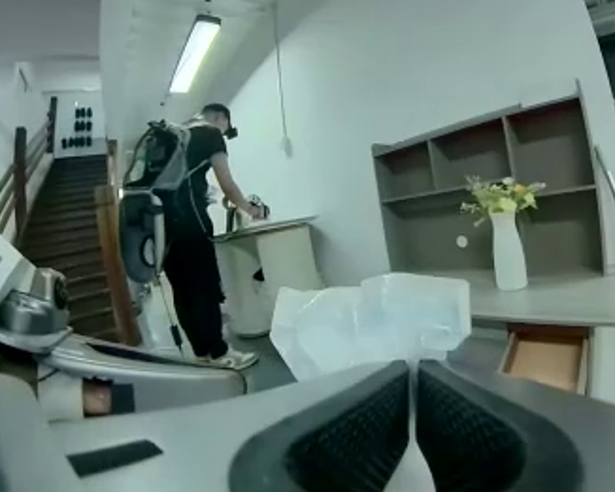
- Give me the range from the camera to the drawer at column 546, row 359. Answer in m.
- 0.50 m
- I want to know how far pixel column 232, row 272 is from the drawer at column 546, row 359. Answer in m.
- 1.99 m
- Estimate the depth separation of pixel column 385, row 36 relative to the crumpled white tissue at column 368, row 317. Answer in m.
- 1.10 m
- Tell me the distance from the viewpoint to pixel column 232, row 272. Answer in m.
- 2.17 m
